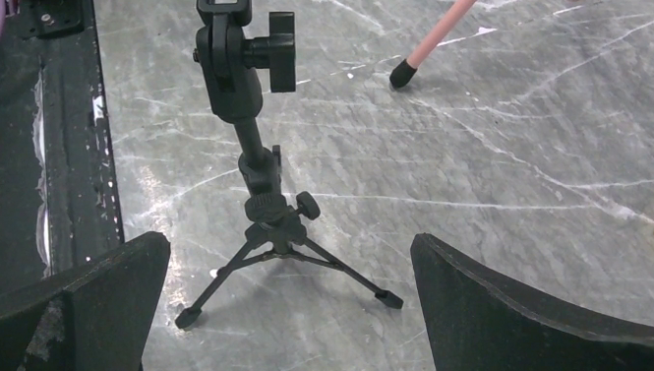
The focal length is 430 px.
Prompt: For this image, determine the depth of the surface at (152, 239).
Response: 14cm

Prompt: Who's closer to the camera, the surface at (297, 284) or the surface at (30, 108)?
Response: The surface at (297, 284)

Prompt: Which one is closer to the lens, the surface at (378, 89) or the surface at (583, 247), in this image?
Response: The surface at (583, 247)

Prompt: What's the distance from my viewpoint to the surface at (426, 182)?
Response: 40cm

Prompt: How much distance lies between the surface at (152, 239) and the surface at (416, 186), point to point?
Response: 30cm

Prompt: Report the point-to-point distance between the surface at (378, 89) and the surface at (297, 284).
Response: 22cm

Prompt: From where this photo was taken, how far away is the surface at (416, 186)?
Response: 40cm

Prompt: Quick check: how far is the surface at (583, 247) from the surface at (30, 108)?
Response: 55cm

